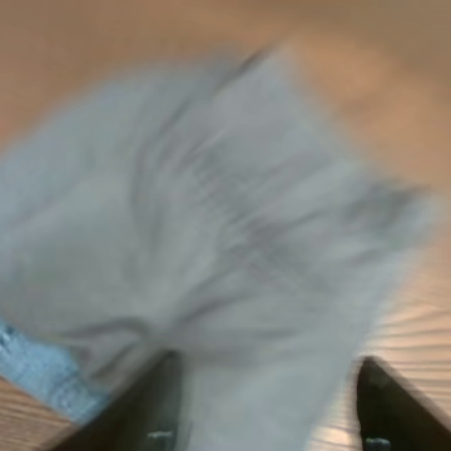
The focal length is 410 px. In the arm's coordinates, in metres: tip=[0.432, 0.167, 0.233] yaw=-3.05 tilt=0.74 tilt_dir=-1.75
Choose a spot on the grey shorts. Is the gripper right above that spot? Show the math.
Grey shorts: at (208, 238)
Where the gripper would land: (205, 346)
Gap right in the image ≈ -0.002 m
Gap up in the image ≈ 0.068 m
Image right, in the arm's axes = (cos(yaw), sin(yaw)) = (cos(-3.05), sin(-3.05)) = (-0.996, -0.091)
Image up, in the arm's axes = (-sin(yaw), cos(yaw)) = (0.091, -0.996)
Move = gap right * image right + gap up * image up = -0.002 * (-0.996, -0.091) + 0.068 * (0.091, -0.996) = (0.008, -0.068) m
Goal = tip + move = (0.432, 0.167) + (0.008, -0.068) = (0.440, 0.099) m
Distance to move = sqrt(0.008^2 + (-0.068)^2) = 0.068 m
Lined up (within 0.02 m)? 0.068 >= 0.02, so no
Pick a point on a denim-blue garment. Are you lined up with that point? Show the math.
Denim-blue garment: at (13, 357)
Where the gripper would land: (205, 346)
Gap right in the image ≈ -0.118 m
Gap up in the image ≈ -0.008 m
Image right, in the arm's axes = (cos(yaw), sin(yaw)) = (cos(-3.05), sin(-3.05)) = (-0.996, -0.091)
Image up, in the arm's axes = (-sin(yaw), cos(yaw)) = (0.091, -0.996)
Move = gap right * image right + gap up * image up = -0.118 * (-0.996, -0.091) + (-0.008) * (0.091, -0.996) = (0.117, 0.019) m
Goal = tip + move = (0.432, 0.167) + (0.117, 0.019) = (0.549, 0.186) m
Distance to move = sqrt(0.117^2 + 0.019^2) = 0.119 m
Lined up (within 0.02 m)? 0.119 >= 0.02, so no
